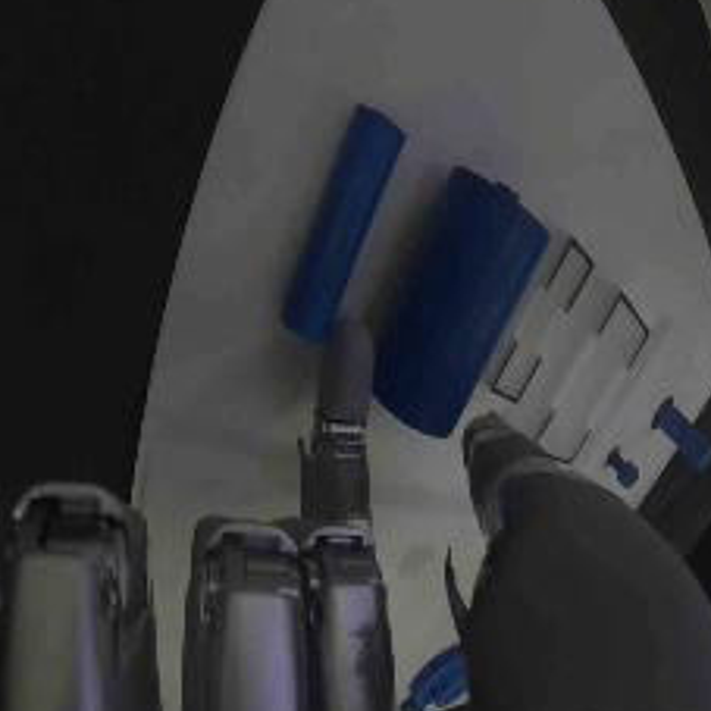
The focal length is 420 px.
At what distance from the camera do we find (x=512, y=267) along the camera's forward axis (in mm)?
111

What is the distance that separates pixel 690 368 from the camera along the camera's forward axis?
23.8 centimetres

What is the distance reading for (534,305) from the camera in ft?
0.50

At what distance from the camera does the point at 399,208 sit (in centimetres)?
12.9

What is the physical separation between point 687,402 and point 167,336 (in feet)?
1.14

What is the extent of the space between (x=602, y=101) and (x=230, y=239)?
14.0 centimetres

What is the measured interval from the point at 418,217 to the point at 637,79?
111 millimetres

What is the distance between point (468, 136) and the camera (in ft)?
0.42

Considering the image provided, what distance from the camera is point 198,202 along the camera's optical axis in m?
0.11

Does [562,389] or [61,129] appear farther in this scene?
[562,389]

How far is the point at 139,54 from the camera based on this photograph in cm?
8.9

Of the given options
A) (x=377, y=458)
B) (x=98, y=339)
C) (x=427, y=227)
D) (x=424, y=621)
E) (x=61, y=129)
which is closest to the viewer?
(x=61, y=129)

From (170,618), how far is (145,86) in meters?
0.15

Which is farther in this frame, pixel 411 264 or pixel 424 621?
pixel 424 621

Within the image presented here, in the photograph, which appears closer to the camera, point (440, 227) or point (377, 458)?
point (440, 227)

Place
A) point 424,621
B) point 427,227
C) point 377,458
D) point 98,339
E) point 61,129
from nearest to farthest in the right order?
point 61,129, point 98,339, point 427,227, point 377,458, point 424,621

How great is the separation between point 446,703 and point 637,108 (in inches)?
13.07

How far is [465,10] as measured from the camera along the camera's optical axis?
0.363 ft

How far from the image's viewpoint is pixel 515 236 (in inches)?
4.24

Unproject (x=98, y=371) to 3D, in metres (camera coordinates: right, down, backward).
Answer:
(-0.076, 0.000, -0.113)

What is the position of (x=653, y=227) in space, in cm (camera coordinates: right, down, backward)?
(14.2, -5.8, -17.5)

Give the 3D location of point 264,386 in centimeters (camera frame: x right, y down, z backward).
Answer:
(-2.9, 0.8, -13.4)

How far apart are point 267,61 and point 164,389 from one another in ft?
0.26
